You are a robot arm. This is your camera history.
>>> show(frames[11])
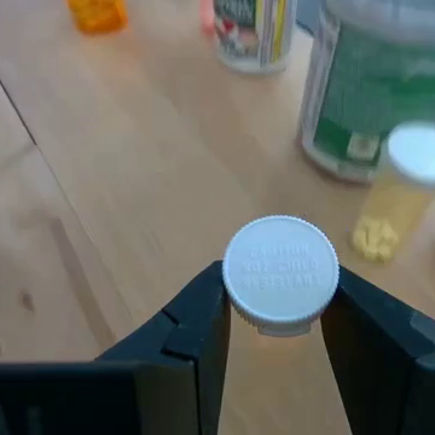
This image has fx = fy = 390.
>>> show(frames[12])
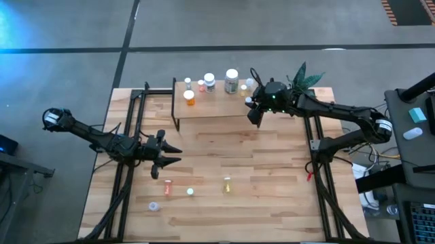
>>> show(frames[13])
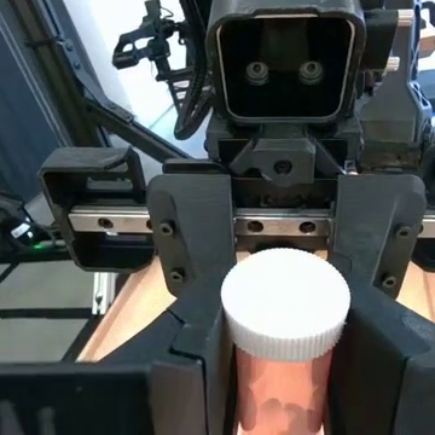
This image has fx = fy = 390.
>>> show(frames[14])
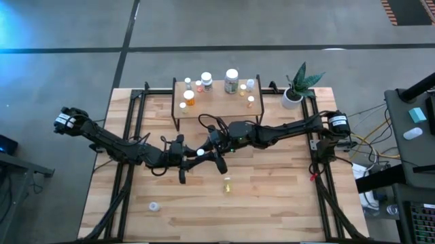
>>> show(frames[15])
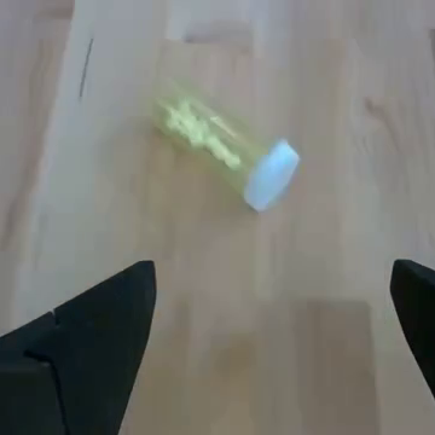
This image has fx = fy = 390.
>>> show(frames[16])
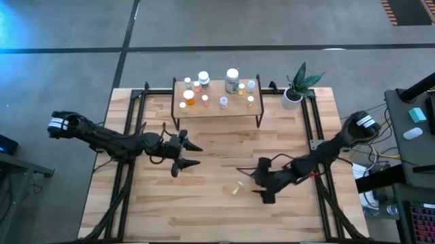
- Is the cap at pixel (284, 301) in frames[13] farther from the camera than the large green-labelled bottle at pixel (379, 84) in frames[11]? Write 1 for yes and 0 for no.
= 0
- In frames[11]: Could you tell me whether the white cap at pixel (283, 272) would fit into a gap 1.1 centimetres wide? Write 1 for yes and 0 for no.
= 0
